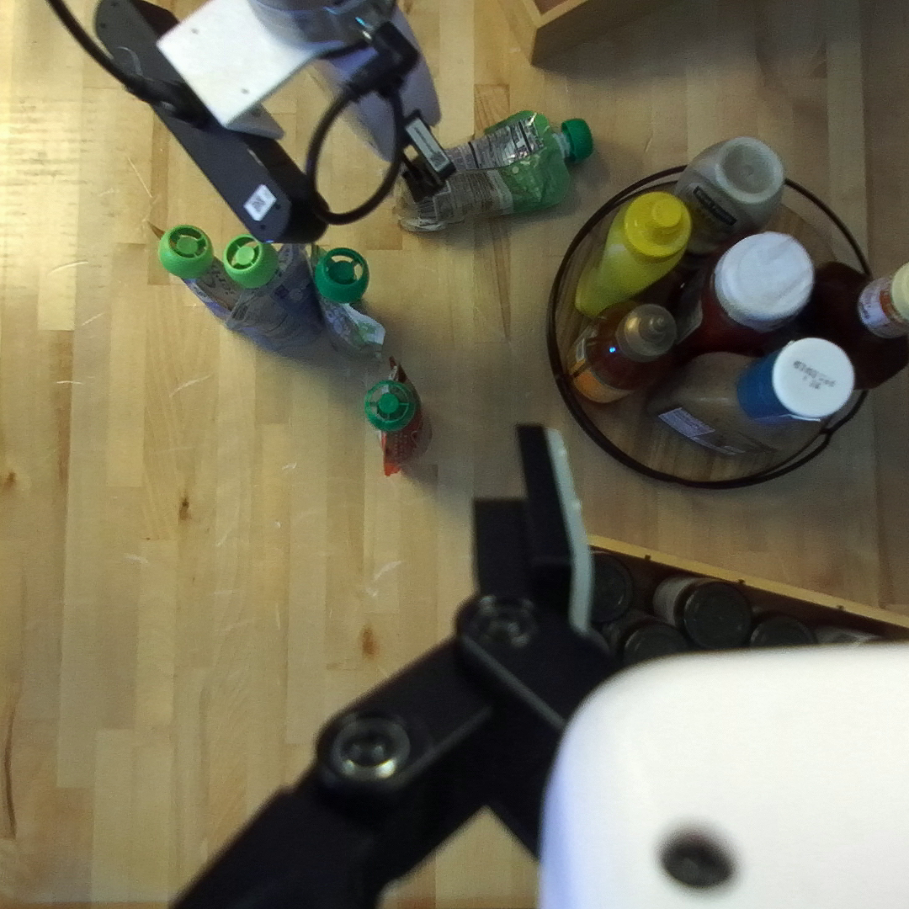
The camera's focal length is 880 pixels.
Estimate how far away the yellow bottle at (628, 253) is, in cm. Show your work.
Actual size ≈ 4.1 cm
Endpoints: (606, 241), (663, 274)
Size in pixels = sqrt((663 - 606)^2 + (274 - 241)^2) = 66 px
Depth = focal length * actual size / size in pixels = 880 * 4.1 / 66 = 54.7 cm
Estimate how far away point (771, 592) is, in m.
0.583
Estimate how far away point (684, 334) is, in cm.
57.6
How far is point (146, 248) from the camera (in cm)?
69.1
